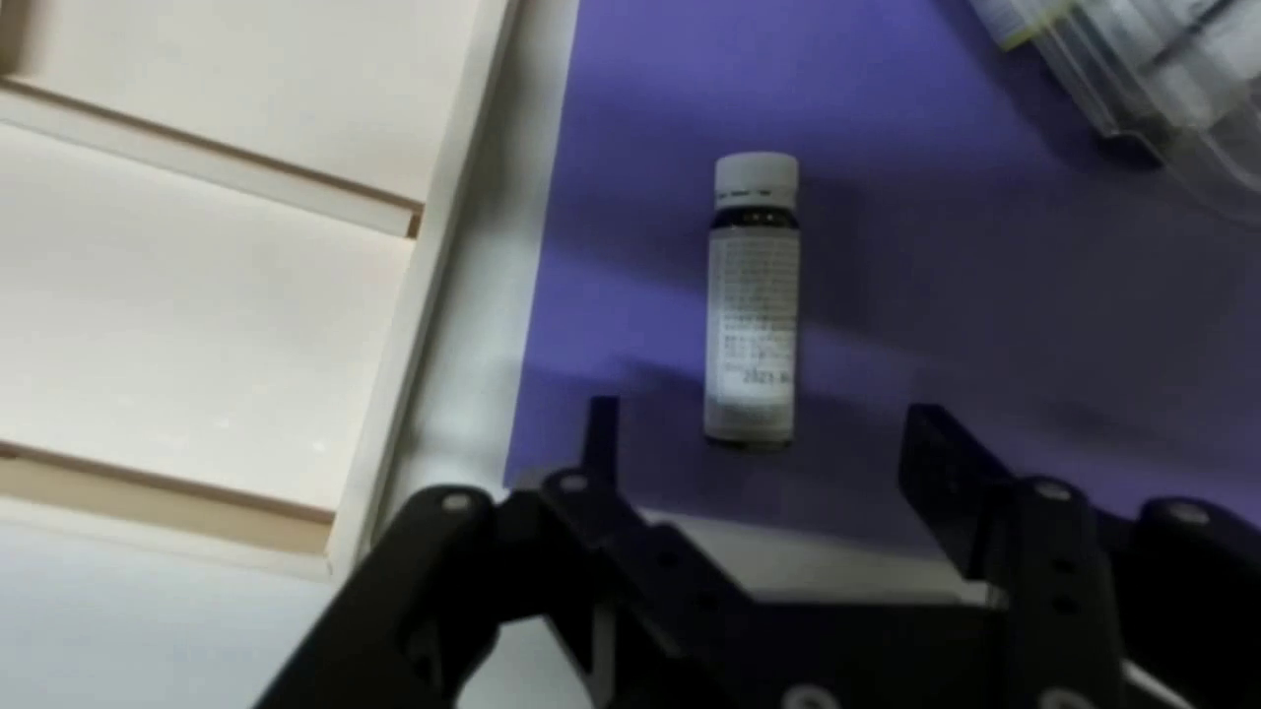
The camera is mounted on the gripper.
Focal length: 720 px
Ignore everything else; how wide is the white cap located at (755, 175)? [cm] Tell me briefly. Looks like 1.5 centimetres.
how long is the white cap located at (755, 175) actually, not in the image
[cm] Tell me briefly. That's around 2.3 centimetres.
